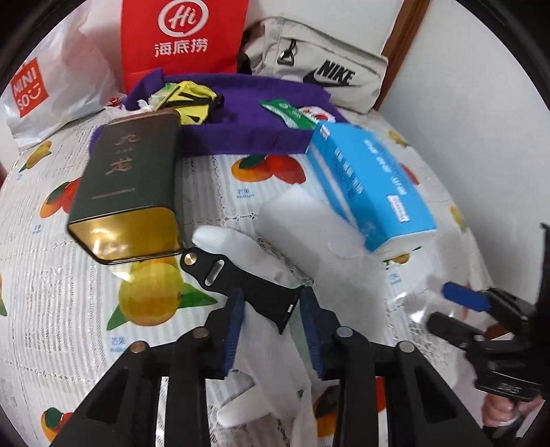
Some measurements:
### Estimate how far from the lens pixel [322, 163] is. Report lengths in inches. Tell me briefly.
I'd say 8.6 inches.

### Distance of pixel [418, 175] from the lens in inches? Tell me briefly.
Pixel [418, 175] sits about 13.0 inches away.

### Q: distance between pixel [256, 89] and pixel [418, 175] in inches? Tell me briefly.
They're about 13.9 inches apart.

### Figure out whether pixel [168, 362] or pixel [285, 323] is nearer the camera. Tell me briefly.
The closer one is pixel [168, 362].

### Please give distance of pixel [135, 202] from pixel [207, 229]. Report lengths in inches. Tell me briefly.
It's about 2.5 inches.

